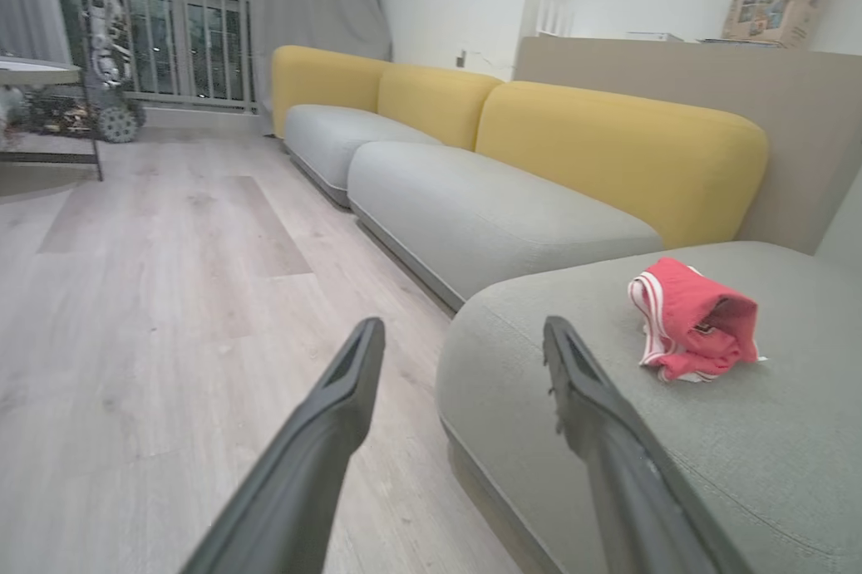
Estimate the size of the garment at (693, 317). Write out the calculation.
Physical size ≈ 13.7 cm
Endpoints: (691, 268), (697, 381)
Size in the image = √((697 - 691)² + (381 - 268)²) = 113 px
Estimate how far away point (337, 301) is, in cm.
119.0
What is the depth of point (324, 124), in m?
1.996
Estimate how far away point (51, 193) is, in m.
1.564
